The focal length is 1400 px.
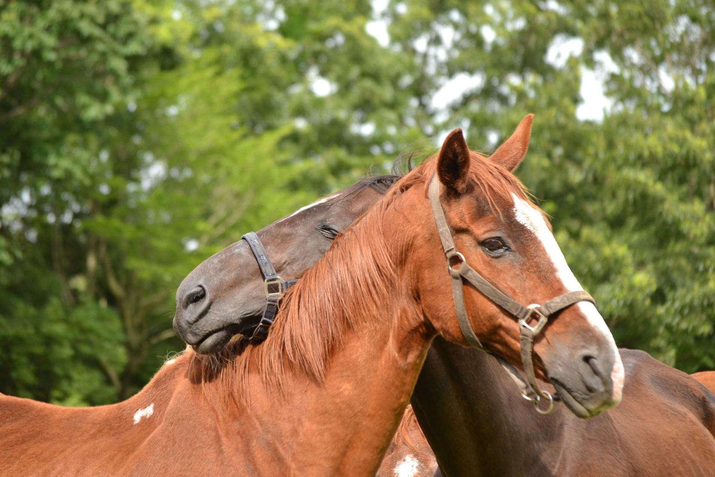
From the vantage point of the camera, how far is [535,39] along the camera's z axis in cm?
3937

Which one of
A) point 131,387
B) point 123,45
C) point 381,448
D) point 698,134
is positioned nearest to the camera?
point 381,448

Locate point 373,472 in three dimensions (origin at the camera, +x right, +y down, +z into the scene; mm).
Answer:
(65, 955, 5715)

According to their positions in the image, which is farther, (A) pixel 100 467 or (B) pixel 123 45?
(B) pixel 123 45

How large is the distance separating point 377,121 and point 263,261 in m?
36.3

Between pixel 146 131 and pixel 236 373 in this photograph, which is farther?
pixel 146 131

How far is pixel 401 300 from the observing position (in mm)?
5805

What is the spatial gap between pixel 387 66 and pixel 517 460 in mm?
39186

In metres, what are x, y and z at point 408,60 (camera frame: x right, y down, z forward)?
(1.67, -5.86, 46.19)

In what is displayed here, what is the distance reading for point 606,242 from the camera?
910 inches

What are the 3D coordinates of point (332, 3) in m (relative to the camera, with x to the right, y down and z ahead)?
(-0.86, -8.18, 48.84)

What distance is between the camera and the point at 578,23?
2789cm

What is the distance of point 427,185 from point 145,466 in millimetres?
1658

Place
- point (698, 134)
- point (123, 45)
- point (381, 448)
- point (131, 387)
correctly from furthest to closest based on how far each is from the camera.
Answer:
point (131, 387) > point (123, 45) > point (698, 134) > point (381, 448)

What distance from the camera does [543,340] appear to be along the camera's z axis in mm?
5164

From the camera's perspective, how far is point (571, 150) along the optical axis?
2928cm

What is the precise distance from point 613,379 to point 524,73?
121 ft

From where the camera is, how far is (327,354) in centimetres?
585

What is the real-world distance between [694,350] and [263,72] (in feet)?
95.2

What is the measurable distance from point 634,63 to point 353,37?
2185 centimetres

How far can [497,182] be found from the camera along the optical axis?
18.5ft

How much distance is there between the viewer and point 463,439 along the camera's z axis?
653 cm

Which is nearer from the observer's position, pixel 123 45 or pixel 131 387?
pixel 123 45
